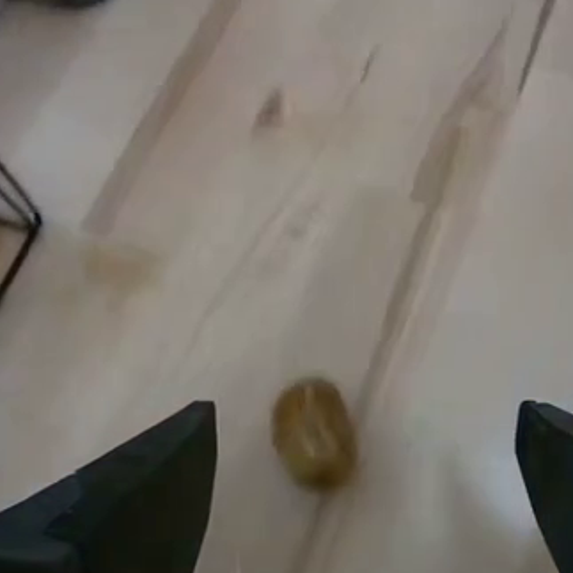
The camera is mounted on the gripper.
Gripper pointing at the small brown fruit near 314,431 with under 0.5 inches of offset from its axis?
no
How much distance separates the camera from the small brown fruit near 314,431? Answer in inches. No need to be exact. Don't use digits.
six inches
